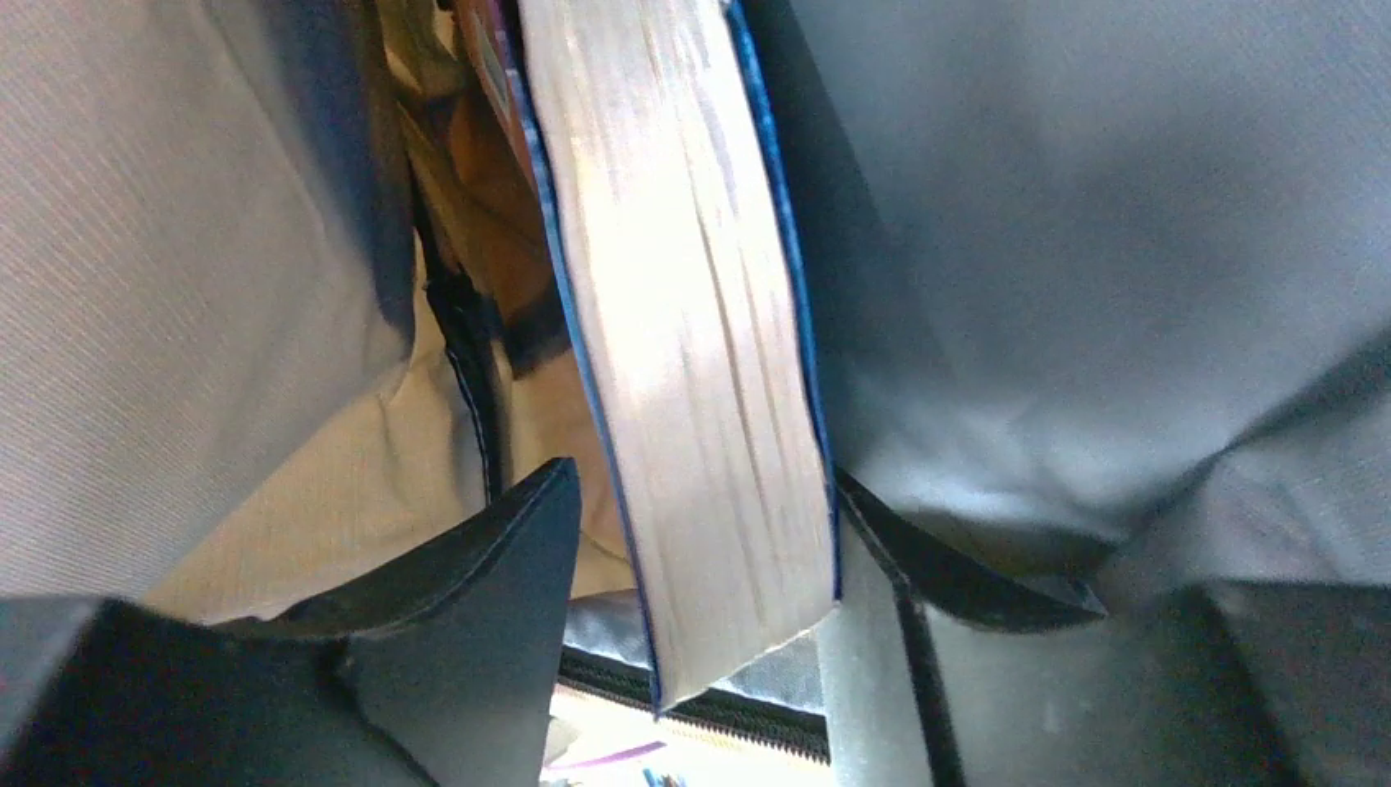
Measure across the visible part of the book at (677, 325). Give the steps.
Physical span ≈ 3.4 cm
Endpoints: (577, 352), (802, 292)
Span in the image = √((802 - 577)² + (352 - 292)²) = 233 px
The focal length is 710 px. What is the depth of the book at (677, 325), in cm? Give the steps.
Depth = focal length · physical span / span in the image = 710 · 3.4 / 233 = 10.4 cm
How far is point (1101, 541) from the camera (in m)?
0.12
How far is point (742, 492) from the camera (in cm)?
10.7
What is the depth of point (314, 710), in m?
0.05
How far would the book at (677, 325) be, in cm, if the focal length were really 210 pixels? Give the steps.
Depth = focal length · physical span / span in the image = 210 · 3.4 / 233 = 3.1 cm
